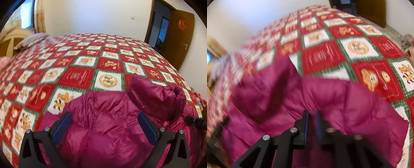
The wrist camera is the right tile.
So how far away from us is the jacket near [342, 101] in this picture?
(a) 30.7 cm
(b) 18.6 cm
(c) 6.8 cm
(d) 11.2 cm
d
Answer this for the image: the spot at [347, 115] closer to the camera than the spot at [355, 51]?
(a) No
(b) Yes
b
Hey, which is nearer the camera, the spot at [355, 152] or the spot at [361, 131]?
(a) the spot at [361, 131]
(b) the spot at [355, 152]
b
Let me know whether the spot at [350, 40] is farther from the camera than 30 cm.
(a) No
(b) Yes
a
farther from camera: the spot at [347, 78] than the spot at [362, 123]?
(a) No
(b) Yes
b
